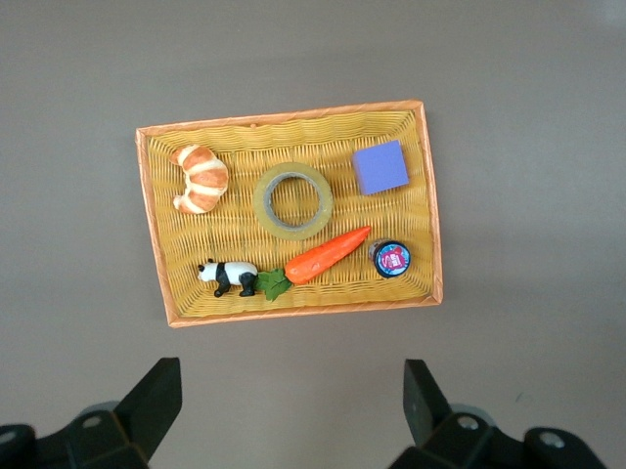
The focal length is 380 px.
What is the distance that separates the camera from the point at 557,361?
59.5 centimetres

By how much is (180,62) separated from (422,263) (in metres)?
0.47

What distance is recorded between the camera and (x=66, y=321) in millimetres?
605

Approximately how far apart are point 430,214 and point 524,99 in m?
0.24

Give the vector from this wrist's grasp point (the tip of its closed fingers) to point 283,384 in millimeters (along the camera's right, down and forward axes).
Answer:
(-43, 172, 443)

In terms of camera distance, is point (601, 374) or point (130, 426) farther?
point (601, 374)

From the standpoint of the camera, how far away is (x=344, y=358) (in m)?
0.60

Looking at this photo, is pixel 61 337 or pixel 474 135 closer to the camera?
pixel 474 135

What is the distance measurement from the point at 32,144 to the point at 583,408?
0.96 metres

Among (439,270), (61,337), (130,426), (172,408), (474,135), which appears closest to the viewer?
(130,426)

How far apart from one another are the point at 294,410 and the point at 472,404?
0.29 m

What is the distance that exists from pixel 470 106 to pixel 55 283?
0.70 meters

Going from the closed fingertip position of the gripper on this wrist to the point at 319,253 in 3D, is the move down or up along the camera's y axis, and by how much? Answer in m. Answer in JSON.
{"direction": "up", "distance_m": 0.040}

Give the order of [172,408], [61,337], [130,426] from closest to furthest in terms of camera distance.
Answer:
[130,426]
[172,408]
[61,337]

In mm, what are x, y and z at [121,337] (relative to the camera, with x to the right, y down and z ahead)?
(-313, 159, 606)

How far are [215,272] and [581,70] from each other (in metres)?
0.62

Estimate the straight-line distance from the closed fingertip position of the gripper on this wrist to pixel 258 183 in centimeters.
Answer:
39.7

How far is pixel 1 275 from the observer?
59.9 cm

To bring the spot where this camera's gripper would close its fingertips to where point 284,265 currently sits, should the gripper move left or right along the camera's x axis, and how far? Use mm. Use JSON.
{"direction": "left", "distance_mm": 39}

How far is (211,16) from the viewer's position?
557 mm

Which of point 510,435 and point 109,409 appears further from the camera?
point 510,435

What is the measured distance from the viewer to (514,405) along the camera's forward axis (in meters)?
0.60

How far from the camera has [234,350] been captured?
604 millimetres

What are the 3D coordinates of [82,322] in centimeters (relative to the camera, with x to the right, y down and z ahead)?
(-37.5, 13.6, 60.4)

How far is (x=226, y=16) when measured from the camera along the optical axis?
0.56m

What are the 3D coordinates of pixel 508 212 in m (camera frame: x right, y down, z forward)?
(0.292, -0.040, 0.575)

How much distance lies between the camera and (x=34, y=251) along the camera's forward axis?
595 mm
